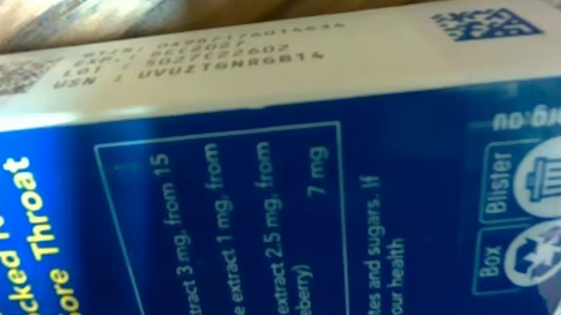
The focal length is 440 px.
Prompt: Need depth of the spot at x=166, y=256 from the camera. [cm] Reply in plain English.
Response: Looks like 5.0 cm.

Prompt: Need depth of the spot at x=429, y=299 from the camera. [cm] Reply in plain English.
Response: Looks like 5.5 cm.

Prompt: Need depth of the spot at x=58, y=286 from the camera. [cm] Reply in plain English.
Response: Looks like 5.2 cm.

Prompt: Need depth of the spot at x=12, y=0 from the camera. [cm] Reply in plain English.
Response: Looks like 6.3 cm.

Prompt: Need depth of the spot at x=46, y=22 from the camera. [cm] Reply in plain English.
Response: Looks like 6.5 cm.

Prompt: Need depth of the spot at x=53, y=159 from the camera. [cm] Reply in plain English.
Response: Looks like 4.5 cm.

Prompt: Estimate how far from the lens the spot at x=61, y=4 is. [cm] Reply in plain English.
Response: Close to 6.4 cm.

